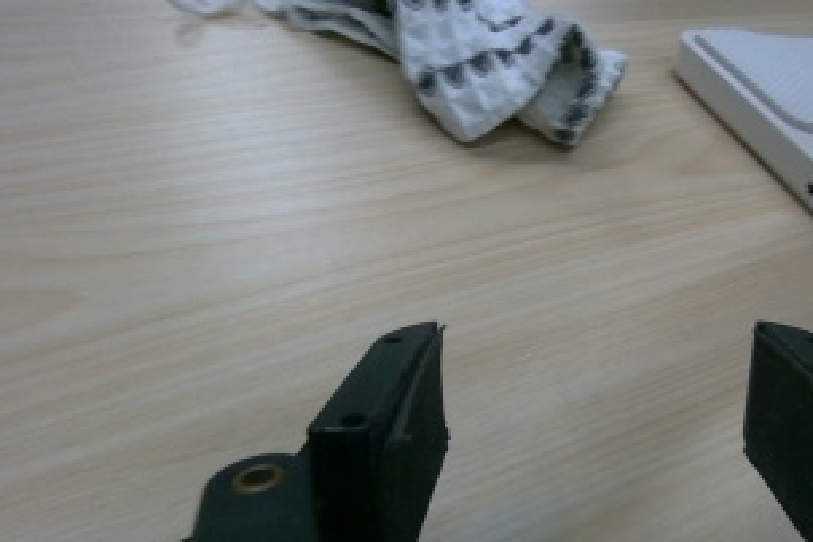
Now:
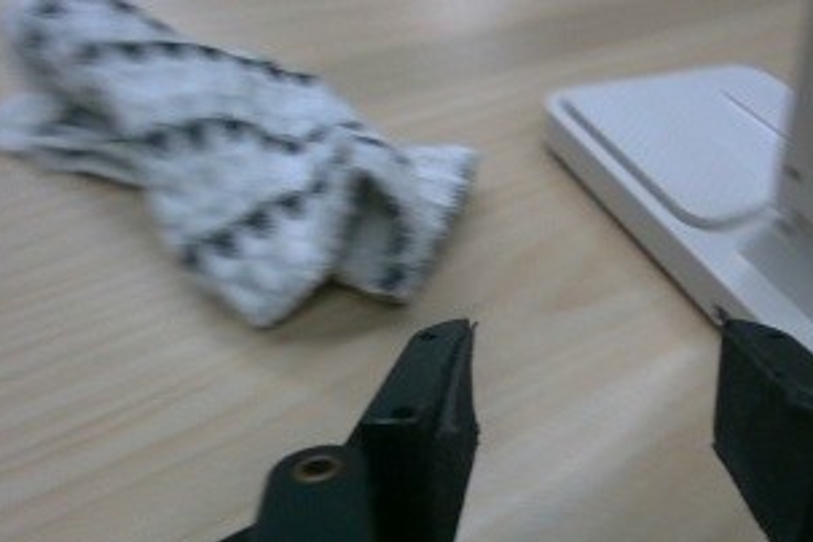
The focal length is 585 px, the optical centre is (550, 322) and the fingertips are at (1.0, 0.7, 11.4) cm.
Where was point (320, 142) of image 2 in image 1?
[515, 25]
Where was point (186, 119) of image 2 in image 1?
out of view
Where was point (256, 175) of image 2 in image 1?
[477, 34]
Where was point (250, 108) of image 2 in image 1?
out of view
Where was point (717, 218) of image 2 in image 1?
out of view
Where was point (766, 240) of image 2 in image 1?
out of view
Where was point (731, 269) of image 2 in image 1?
out of view
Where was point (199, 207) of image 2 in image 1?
[438, 48]
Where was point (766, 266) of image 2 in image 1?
out of view
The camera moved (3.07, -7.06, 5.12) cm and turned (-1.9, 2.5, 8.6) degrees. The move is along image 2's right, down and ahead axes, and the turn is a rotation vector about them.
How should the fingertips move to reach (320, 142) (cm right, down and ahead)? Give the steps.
Same point in image 1: (515, 25)
Lens distortion: small
Without the rotation = (515, 25) rotated by (1.9, -2.5, -8.6) degrees = (442, 9)
Parallax in y = 9 - 142 = -133 px
Pixels from centre = 9 - 322 = -313 px
Depth = (focal length * move down - pixels from centre * move ahead) / parallax = (585 * (-7.06) - (-313) * 5.12) / (-133) = (-4130.1 - (-1602.56)) / (-133) = -2527.54 / (-133) = 19.0 cm
Right of the camera = (x - centre x) * depth / focal length = (320 - 550) * 19.0 / 585 = -7.5 cm
Down from the camera = (y - centre y) * depth / focal length = (142 - 322) * 19.0 / 585 = -5.8 cm
Offset = (right, down, depth) - fingertips = (-7.5, -5.8, 19.0) - (1.0, 0.7, 11.4) = (-8.5, -6.5, 7.6) cm
Between the fingers? no
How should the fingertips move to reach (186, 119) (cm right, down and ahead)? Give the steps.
Same point in image 1: out of view, so can't triangulate
Depth by eye: about 18.4 cm
Right of the camera: about -11.6 cm
Down from the camera: about -6.5 cm
Offset = (right, down, depth) - fingertips = (-11.6, -6.5, 18.4) - (1.0, 0.7, 11.4) = (-12.6, -7.2, 7.0) cm
Between the fingers? no
